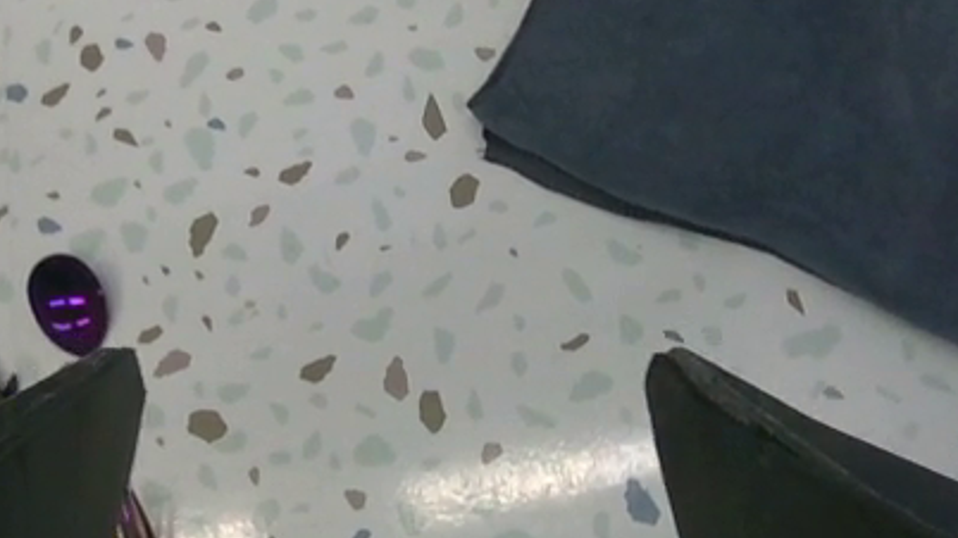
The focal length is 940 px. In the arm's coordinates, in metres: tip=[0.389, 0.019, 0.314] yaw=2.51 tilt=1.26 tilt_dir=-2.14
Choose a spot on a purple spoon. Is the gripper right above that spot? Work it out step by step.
Purple spoon: at (70, 301)
Spot straight below the gripper: (534, 533)
Offset right in the picture ~ -0.226 m
Offset up in the picture ~ 0.116 m
Picture right, in the arm's axes = (cos(yaw), sin(yaw)) = (cos(2.51), sin(2.51)) = (-0.807, 0.590)
Picture up, in the arm's axes = (-sin(yaw), cos(yaw)) = (-0.590, -0.807)
Move = offset right * picture right + offset up * picture up = -0.226 * (-0.807, 0.590) + 0.116 * (-0.590, -0.807) = (0.114, -0.227) m
Goal = tip + move = (0.389, 0.019) + (0.114, -0.227) = (0.503, -0.208) m
Length of the move = sqrt(0.114**2 + (-0.227)**2) = 0.254 m
Lined up (within 0.02 m)? 0.254 >= 0.02, so no
